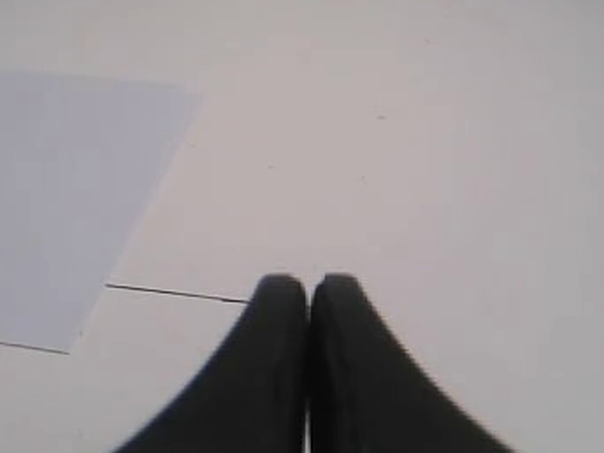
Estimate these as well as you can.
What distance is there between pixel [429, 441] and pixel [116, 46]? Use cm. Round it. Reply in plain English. 51 cm or so.
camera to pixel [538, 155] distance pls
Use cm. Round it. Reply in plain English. Looks like 47 cm.
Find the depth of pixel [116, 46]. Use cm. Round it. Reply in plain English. It's 55 cm away.
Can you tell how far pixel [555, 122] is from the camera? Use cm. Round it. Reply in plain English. 50 cm from the camera.
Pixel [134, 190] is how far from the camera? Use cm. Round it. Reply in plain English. It's about 44 cm away.
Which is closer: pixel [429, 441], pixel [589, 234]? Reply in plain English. It's pixel [429, 441].
